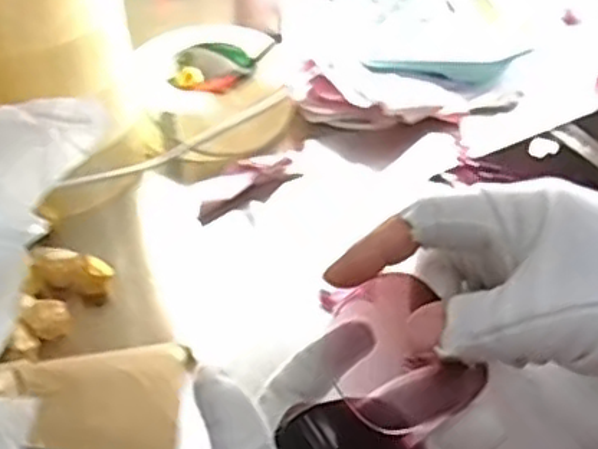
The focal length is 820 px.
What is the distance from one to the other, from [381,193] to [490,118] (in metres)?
0.12

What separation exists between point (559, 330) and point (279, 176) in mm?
371

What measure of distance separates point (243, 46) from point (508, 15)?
24.0cm

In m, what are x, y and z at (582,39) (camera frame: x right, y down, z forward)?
(0.256, -0.167, 0.760)

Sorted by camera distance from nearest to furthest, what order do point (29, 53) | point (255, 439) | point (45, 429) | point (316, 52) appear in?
point (255, 439) → point (45, 429) → point (29, 53) → point (316, 52)

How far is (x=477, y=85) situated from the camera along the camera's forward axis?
27.05 inches

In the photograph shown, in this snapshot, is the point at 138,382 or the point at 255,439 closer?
the point at 255,439

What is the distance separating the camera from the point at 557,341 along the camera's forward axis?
0.26 m

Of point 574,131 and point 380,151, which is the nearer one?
point 574,131

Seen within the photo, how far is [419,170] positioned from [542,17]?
21.5 cm

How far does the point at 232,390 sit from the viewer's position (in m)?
0.26

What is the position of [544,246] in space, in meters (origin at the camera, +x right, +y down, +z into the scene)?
(0.078, 0.007, 0.269)

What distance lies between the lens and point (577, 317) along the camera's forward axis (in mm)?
256

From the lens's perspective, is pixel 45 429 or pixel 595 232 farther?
pixel 45 429

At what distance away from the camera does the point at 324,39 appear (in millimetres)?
673

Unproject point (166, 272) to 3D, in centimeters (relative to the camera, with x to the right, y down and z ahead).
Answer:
(-11.0, 4.0, 67.0)

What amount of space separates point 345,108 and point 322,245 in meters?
0.11

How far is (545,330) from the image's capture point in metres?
0.26

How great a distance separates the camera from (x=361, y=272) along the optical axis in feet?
0.95

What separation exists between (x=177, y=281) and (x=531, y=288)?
0.44 m

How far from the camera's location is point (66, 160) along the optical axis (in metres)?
0.40

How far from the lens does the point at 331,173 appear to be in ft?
2.19

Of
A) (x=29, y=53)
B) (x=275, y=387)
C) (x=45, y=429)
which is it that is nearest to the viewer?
(x=275, y=387)
